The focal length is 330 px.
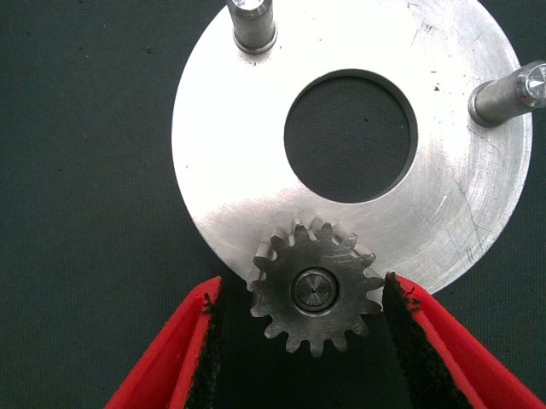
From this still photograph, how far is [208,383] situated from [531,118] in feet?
0.459

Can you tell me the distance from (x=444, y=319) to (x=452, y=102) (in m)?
0.084

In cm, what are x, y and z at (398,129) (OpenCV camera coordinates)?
(4.8, -3.1, 12.6)

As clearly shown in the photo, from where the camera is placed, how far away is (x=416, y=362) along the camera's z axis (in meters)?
0.076

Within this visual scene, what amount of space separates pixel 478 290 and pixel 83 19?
0.619 feet

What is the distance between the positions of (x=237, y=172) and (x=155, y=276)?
0.174 feet

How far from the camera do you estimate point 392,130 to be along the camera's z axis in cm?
12.6

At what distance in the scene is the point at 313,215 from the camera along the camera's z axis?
123mm

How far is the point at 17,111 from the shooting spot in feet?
0.422

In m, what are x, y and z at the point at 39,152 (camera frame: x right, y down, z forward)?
(-0.093, -0.023, 0.129)

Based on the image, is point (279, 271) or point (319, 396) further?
point (319, 396)

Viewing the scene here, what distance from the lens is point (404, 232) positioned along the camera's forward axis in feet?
0.402

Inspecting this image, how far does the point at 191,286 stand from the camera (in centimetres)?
13.1

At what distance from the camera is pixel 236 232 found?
124 millimetres

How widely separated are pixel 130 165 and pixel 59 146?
0.030 metres

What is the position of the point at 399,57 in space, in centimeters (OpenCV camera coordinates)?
(4.6, -5.6, 12.0)

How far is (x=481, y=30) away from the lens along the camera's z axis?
0.390 feet

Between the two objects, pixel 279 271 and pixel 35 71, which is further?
pixel 35 71

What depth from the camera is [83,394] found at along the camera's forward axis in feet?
0.434

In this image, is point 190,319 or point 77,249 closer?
point 190,319

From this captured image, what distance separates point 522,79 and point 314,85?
6.6 centimetres
